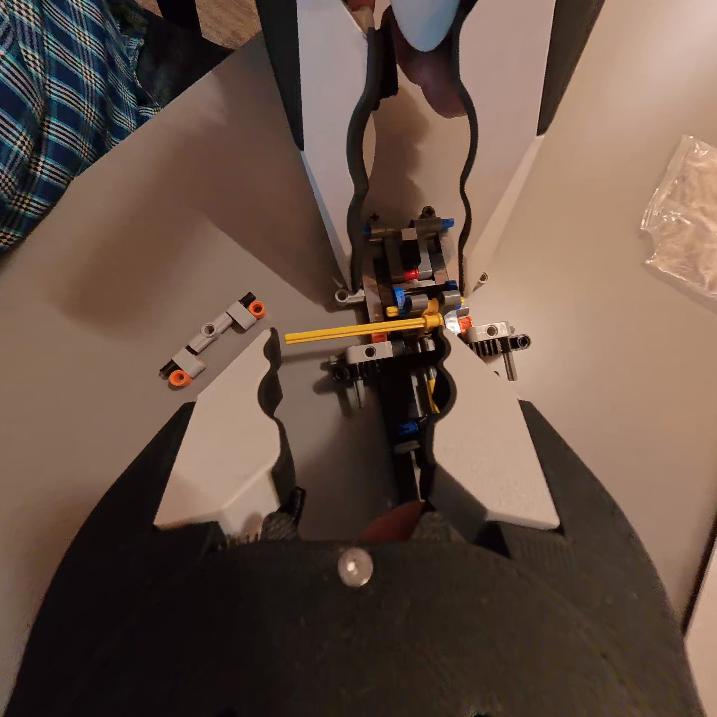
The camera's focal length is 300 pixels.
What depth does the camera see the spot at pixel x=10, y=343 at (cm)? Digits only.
15
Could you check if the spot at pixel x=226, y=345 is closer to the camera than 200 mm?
yes
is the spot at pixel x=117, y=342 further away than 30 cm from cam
no
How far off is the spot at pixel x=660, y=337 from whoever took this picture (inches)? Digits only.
7
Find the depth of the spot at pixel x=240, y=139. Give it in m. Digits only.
0.18
